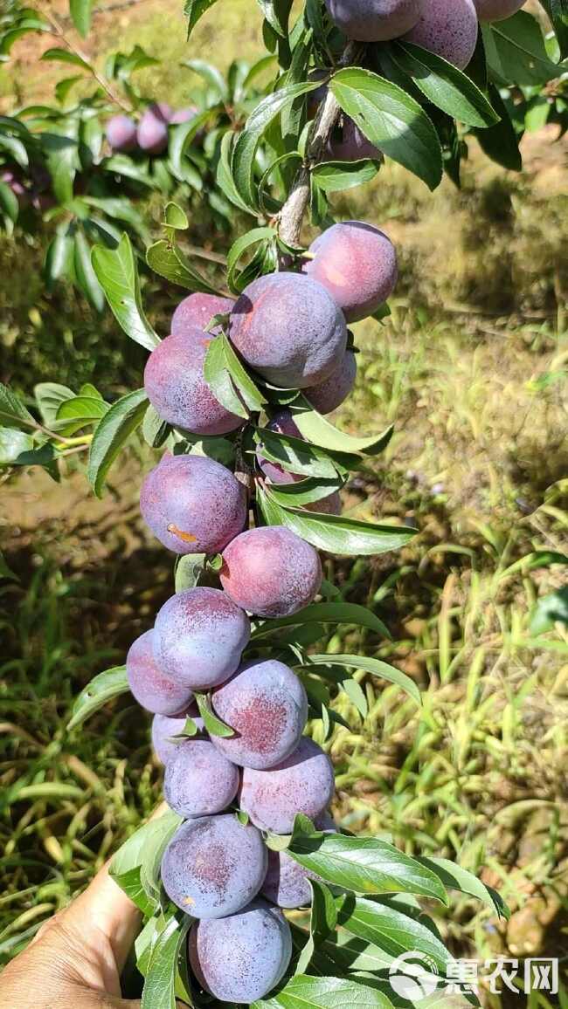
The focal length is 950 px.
Do you know how wide the plum located at [288, 330] is in cm? Just the number.
4.4
how long the cluster of plums located at [224, 614] is in cm? Just the number.
28.3
How wide do my fingers need to spread to hold the green leaf located at [365, 866] in cm? Just the number.
2.2
In this picture, how far from the camera is the green leaf located at [365, 866] in cm? Just the number.
37.5
